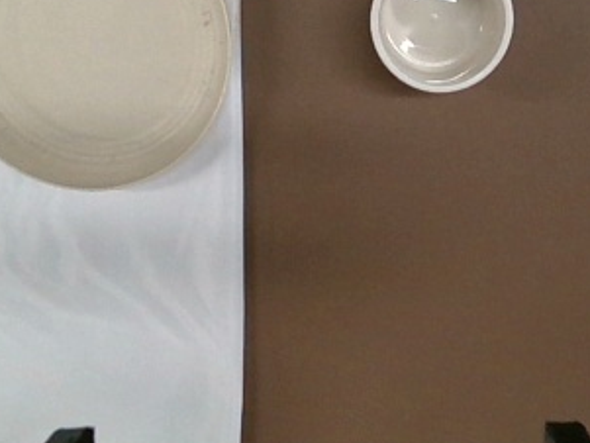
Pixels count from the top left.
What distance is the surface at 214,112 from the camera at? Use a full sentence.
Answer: Relative to the camera, the surface at 214,112 sits at a depth of 59.3 cm.
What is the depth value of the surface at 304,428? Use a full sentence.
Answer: The depth at the surface at 304,428 is 68.0 cm.
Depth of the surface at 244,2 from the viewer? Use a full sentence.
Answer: The surface at 244,2 has a depth from the camera of 58.8 cm.
